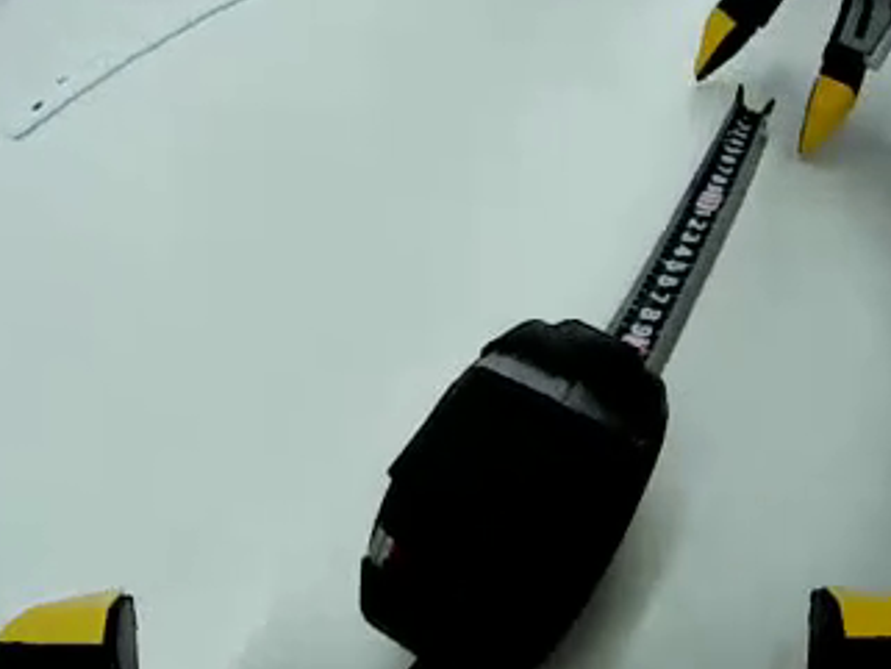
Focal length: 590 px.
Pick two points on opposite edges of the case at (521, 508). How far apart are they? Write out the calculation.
True size: about 4.6 cm
Edges: (408, 445), (612, 558)
Apparent size = sqrt((612 - 408)^2 + (558 - 445)^2) = 233 px
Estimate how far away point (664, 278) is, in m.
0.244
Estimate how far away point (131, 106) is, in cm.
32.1
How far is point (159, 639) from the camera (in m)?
0.141
